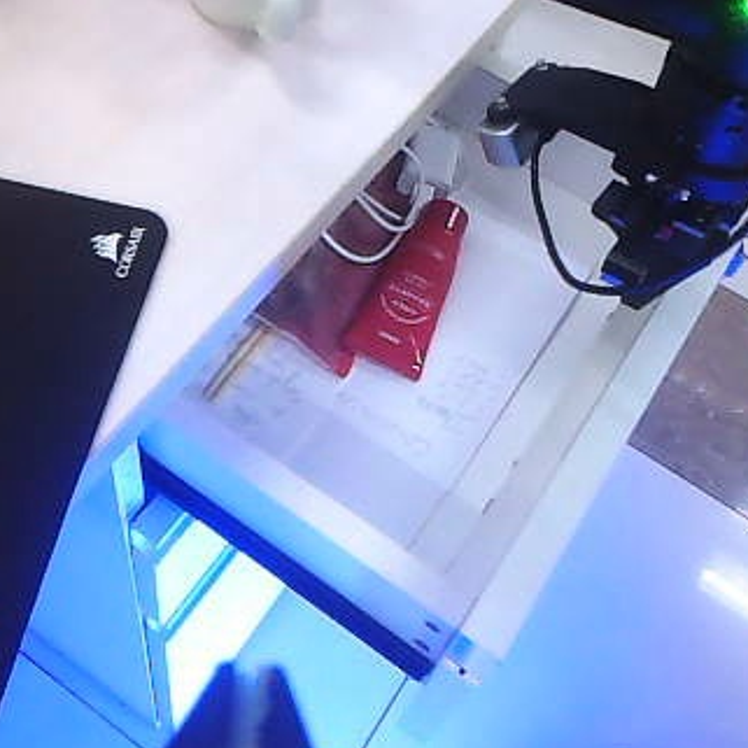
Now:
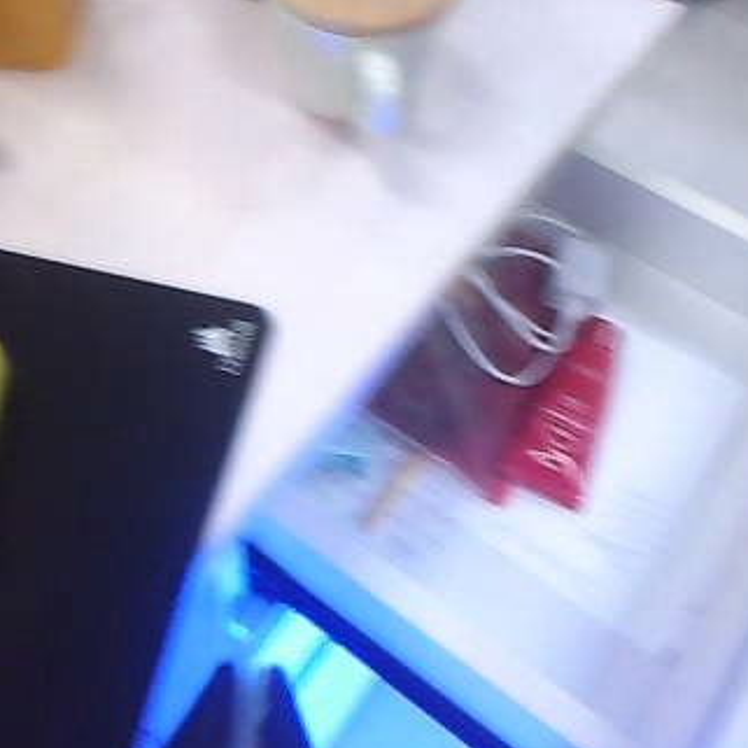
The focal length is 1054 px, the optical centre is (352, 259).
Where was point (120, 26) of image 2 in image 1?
out of view
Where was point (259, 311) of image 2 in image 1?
[152, 216]
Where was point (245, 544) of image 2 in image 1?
[145, 454]
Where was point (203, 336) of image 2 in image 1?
[95, 242]
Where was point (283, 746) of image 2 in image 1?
on the gripper
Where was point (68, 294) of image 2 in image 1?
out of view
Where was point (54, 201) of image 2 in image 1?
out of view
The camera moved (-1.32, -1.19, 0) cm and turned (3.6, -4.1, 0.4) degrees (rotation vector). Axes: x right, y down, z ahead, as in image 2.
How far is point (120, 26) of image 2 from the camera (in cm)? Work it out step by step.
Match in image 1: out of view, so can't triangulate
Depth by eye ≈ 62.7 cm
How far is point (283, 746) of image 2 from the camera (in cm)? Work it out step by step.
Match in image 1: it moves with the camera, so can't triangulate
Depth by eye ≈ 8.5 cm
